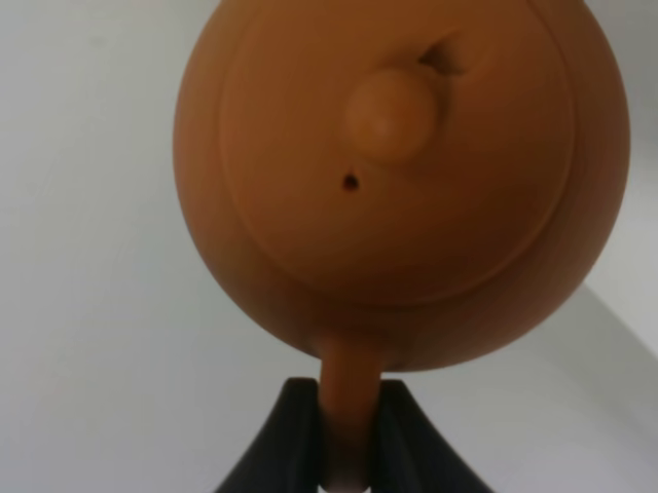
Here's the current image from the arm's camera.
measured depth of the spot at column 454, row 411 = 30 cm
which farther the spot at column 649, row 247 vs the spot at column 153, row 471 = The spot at column 153, row 471
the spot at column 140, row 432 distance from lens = 33 cm
